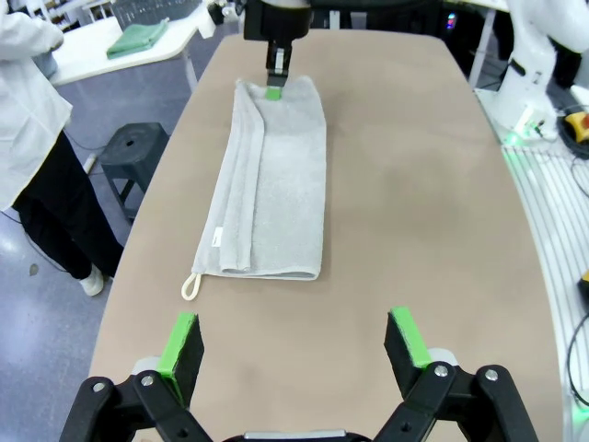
<question>Pixel (444, 87) is it farther from camera than pixel (151, 146)? Return a boolean.</question>
<answer>False</answer>
<question>Pixel (73, 349) is it farther from camera than pixel (62, 123)? Return a boolean.</question>
<answer>True</answer>
<question>Pixel (78, 120) is it farther from camera than pixel (321, 116)? Return a boolean.</question>
<answer>True</answer>
<question>Estimate how far from the lens pixel (272, 154) is. Answer in a sentence.</question>
<answer>Its depth is about 20.6 inches.</answer>
<question>Estimate the true distance between pixel (444, 87) and pixel (78, 120). Tell me briefly.</question>
<answer>Roughly 105.2 inches in a straight line.</answer>
